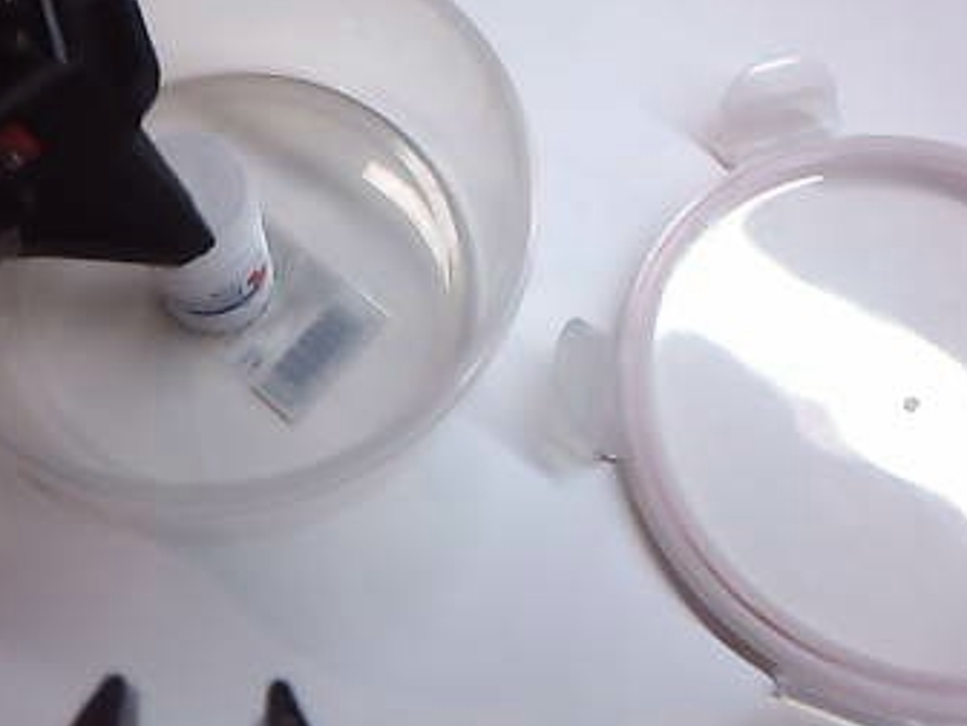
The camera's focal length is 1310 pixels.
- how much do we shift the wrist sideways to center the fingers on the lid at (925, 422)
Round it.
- 17 centimeters to the right.
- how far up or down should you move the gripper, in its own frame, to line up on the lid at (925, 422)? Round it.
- 16 centimeters down.
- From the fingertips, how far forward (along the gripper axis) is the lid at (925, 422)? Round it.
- 20 centimeters.
